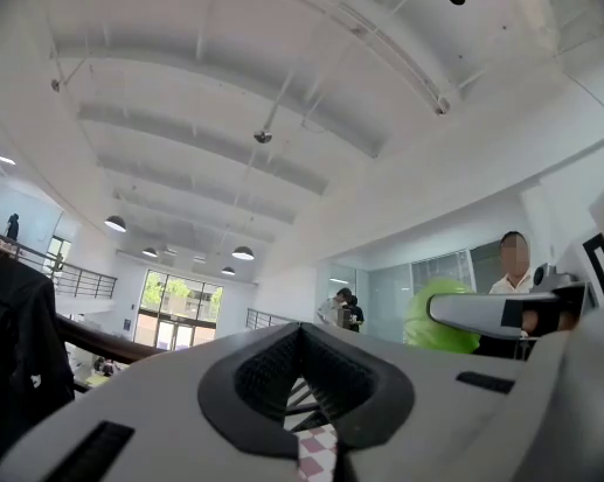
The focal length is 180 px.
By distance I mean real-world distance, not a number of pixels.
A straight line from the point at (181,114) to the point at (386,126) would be 10.8ft long.
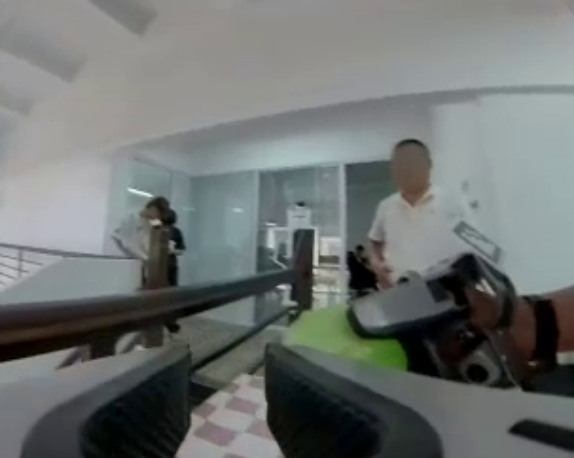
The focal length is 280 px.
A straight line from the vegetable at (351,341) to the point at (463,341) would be 0.3ft long.
